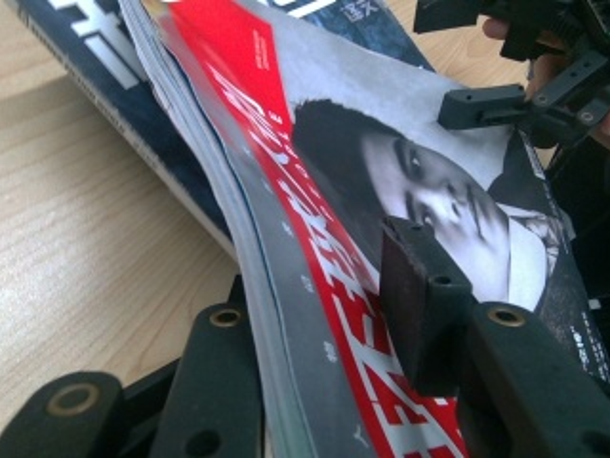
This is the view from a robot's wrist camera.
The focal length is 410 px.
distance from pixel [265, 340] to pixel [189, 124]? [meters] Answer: 0.055m
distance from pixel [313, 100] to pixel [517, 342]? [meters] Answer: 0.149m
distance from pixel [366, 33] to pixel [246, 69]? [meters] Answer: 0.101m
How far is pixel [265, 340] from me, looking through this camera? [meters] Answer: 0.067m
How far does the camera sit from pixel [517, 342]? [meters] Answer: 0.064m
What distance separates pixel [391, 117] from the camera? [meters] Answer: 0.214m
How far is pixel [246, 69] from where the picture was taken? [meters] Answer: 0.169m
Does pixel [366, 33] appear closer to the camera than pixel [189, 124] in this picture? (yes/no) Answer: No
